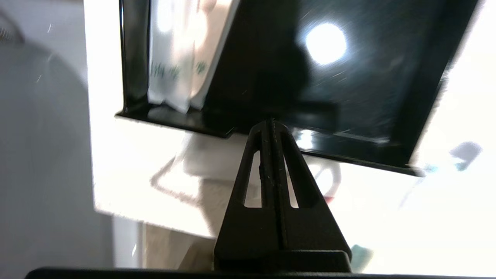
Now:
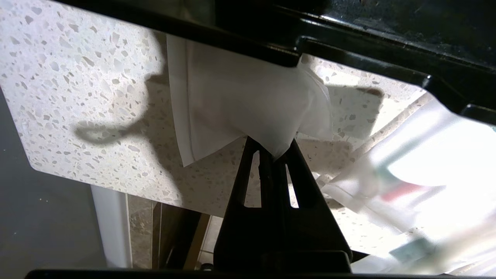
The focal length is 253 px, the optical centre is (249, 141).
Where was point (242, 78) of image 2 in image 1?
[220, 141]
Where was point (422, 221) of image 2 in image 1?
[352, 229]
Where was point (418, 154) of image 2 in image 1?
[329, 178]
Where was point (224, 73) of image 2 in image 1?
[211, 139]
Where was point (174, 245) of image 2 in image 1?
out of view
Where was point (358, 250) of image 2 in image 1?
hidden
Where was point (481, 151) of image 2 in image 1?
[364, 174]
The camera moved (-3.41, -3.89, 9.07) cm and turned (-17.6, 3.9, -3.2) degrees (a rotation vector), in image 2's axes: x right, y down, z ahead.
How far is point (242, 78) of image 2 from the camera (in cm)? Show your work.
In image 1: (220, 141)
Lens distortion: small
With the camera's turn undone = (220, 141) rotated by (17.6, -3.9, 3.2) degrees = (203, 58)
Parallax in x = 203 - 242 = -39 px
Pixels from centre = 203 - 249 = -46 px
Depth = (focal length * move right - pixels from centre * move ahead) / parallax = (253 * (-3.41) - (-46) * 9.07) / (-39) = (-862.73 - (-417.22)) / (-39) = -445.51 / (-39) = 11.4 cm
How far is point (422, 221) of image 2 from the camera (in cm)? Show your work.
In image 1: (352, 229)
Lens distortion: small
With the camera's turn undone = (352, 229) rotated by (17.6, -3.9, 3.2) degrees = (325, 152)
Parallax in x = 325 - 422 = -97 px
Pixels from centre = 325 - 249 = 76 px
Depth = (focal length * move right - pixels from centre * move ahead) / parallax = (253 * (-3.41) - 76 * 9.07) / (-97) = (-862.73 - 689.32) / (-97) = -1552.05 / (-97) = 16.0 cm
